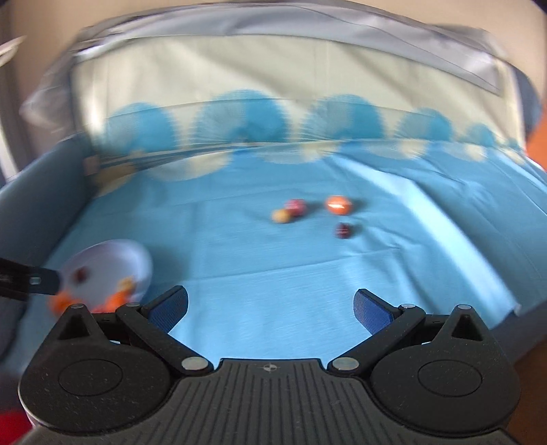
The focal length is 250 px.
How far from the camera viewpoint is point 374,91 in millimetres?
623

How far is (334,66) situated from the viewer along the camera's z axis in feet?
1.924

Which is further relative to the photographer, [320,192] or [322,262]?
[320,192]

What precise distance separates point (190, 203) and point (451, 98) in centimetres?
88.4

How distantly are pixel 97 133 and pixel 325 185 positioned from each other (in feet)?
2.129

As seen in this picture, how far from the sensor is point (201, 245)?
0.416 meters

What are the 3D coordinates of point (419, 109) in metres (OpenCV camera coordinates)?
(0.470, -0.379, 0.649)

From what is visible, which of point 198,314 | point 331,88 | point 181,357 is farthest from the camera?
point 331,88

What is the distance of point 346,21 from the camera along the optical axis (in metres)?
0.512

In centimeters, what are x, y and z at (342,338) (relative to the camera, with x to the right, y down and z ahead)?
(8.2, 12.7, 27.1)

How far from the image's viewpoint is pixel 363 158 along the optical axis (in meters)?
0.625

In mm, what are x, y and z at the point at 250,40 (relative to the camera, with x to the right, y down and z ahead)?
(-56, -495, 536)

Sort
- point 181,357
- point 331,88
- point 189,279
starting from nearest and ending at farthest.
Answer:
point 181,357 → point 189,279 → point 331,88

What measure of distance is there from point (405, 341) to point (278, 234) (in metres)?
0.359

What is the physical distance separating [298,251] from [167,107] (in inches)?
20.50

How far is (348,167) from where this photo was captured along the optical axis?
0.588 metres

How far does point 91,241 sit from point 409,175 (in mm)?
734

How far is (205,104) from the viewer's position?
0.602 metres

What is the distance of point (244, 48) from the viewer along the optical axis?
0.545m

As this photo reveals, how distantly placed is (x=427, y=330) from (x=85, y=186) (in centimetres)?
77.3

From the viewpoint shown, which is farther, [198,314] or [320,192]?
[320,192]

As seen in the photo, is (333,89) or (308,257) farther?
(333,89)

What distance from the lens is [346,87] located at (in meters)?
0.615
